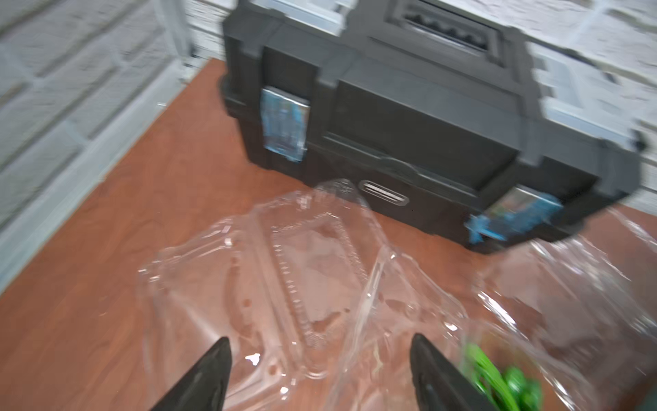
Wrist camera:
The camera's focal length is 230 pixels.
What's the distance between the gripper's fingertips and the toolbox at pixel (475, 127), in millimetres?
191 millimetres from the fingertips.
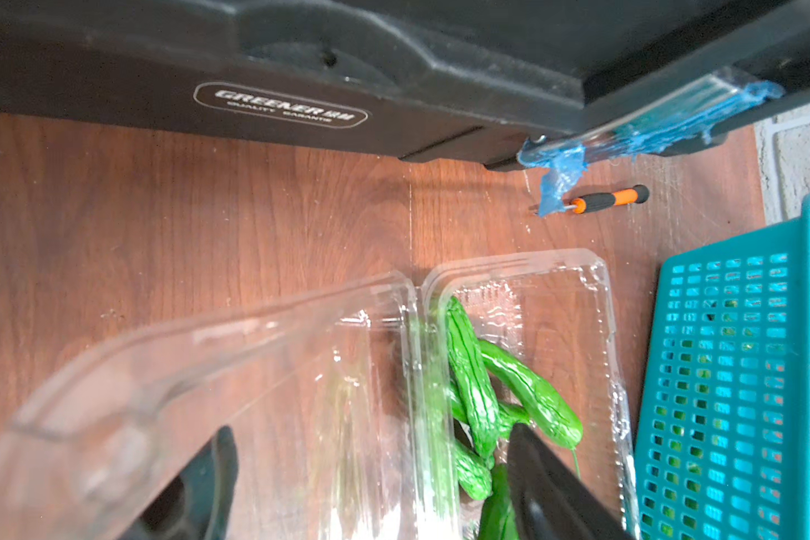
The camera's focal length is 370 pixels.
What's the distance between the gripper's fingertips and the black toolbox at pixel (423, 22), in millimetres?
93 millimetres from the fingertips.
